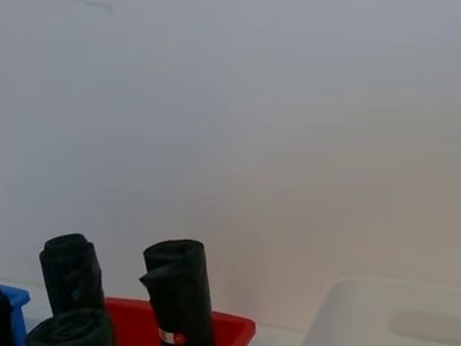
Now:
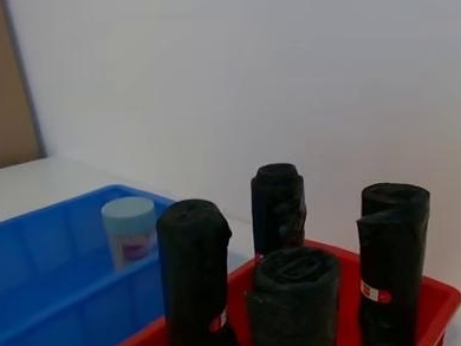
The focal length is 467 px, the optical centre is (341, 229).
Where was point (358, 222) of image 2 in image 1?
[142, 279]
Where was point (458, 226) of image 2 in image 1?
[256, 264]
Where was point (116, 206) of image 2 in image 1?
out of view
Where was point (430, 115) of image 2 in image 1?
[216, 172]
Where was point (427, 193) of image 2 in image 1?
[201, 245]
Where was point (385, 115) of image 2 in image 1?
[178, 175]
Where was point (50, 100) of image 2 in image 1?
out of view
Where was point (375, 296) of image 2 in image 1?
[171, 339]
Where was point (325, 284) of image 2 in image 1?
[94, 338]
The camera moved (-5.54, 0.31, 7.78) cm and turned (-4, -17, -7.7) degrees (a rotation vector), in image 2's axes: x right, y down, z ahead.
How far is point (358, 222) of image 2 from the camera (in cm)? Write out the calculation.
Same point in image 1: (142, 279)
Lens distortion: small
Corrected for the turn = (142, 279) rotated by (4, 17, 7.7) degrees = (289, 227)
Shift in x = 289 - 358 = -69 px
Pixels from centre = 289 - 341 = -52 px
Depth = (focal length * move right - pixels from centre * move ahead) / shift = (467 * (-5.54) - (-52) * 7.78) / (-69) = (-2587.18 - (-404.56)) / (-69) = -2182.62 / (-69) = 31.6 cm
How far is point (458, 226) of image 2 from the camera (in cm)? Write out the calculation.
Same point in image 1: (256, 264)
Lens distortion: small
Corrected for the turn = (256, 264) rotated by (4, 17, 7.7) degrees = (394, 229)
Shift in x = 394 - 458 = -64 px
Pixels from centre = 394 - 341 = 53 px
Depth = (focal length * move right - pixels from centre * move ahead) / shift = (467 * (-5.54) - 53 * 7.78) / (-64) = (-2587.18 - 412.34) / (-64) = -2999.52 / (-64) = 46.9 cm
